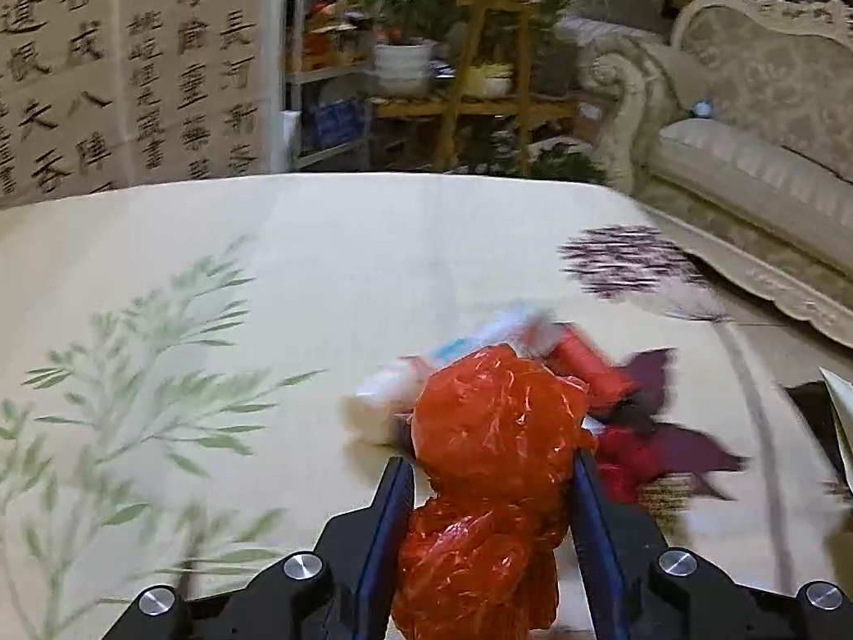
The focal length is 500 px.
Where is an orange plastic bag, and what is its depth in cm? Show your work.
Location: (497, 425)
Edges: (415, 509), (561, 540)
Size in pixels = sqrt((561 - 415)**2 + (540 - 509)**2) = 149 px
True size ~ 3.3 cm
Distance = focal length * true size / size in pixels = 500 * 3.3 / 149 = 11.1 cm
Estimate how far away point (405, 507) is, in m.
0.103
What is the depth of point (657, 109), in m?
1.397
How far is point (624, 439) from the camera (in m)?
0.187
